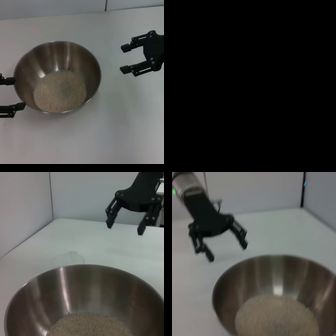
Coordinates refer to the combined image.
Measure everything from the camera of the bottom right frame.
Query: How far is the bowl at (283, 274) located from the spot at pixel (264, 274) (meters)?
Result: 0.041
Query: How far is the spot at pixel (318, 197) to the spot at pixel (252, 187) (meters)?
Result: 0.256
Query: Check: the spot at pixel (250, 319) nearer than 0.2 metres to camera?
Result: No
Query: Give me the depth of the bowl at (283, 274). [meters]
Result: 0.429
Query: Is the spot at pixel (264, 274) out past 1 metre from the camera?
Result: No
